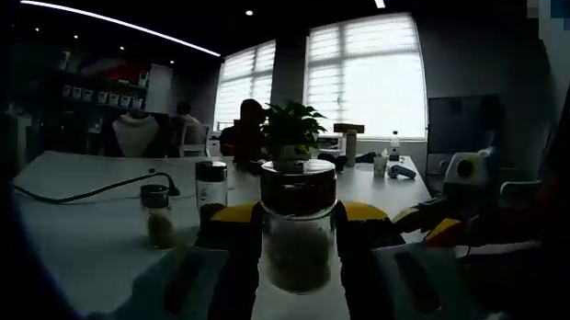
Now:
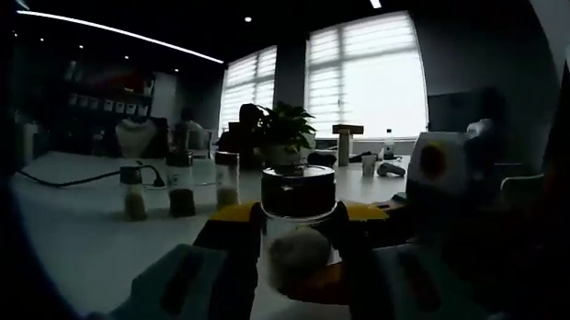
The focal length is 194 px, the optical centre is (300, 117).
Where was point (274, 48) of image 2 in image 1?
[273, 43]
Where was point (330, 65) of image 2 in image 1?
[330, 63]
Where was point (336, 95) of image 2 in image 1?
[335, 93]
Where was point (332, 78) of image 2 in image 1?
[332, 76]
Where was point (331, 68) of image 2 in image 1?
[331, 66]
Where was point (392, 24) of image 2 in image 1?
[394, 24]
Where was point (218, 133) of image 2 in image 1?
[213, 128]
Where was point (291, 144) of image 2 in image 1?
[301, 144]
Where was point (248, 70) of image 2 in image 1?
[246, 64]
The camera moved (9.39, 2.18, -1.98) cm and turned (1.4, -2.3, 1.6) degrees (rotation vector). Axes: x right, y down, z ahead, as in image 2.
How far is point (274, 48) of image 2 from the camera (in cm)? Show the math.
Same point in image 1: (273, 43)
Lens distortion: small
Corrected for the turn = (273, 43) rotated by (-1.4, 2.3, -1.6) degrees = (279, 49)
Disparity in x = 279 - 274 = 5 px, too small to triangulate
Estimated depth ≈ 341.9 cm
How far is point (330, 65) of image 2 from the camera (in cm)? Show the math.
Same point in image 1: (330, 63)
Lens distortion: small
Corrected for the turn = (330, 63) rotated by (-1.4, 2.3, -1.6) degrees = (336, 67)
Disparity in x = 336 - 330 = 6 px, too small to triangulate
Estimated depth ≈ 275.0 cm
